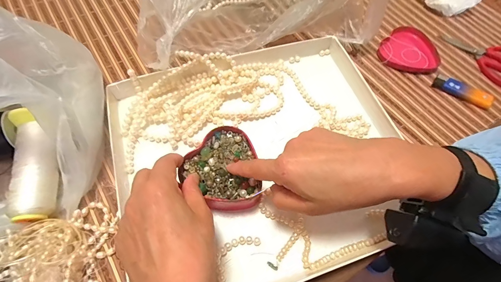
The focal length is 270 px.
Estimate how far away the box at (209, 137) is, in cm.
31.0
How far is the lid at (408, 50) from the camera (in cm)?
44.0
